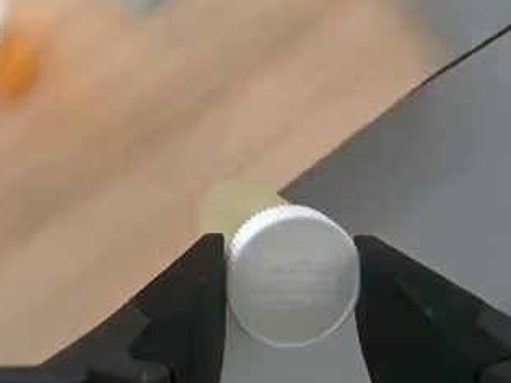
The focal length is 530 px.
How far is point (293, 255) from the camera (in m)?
0.10
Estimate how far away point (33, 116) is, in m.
0.26
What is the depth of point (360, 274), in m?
0.10
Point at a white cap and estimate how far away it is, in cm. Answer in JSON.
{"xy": [290, 274], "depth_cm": 9.5}
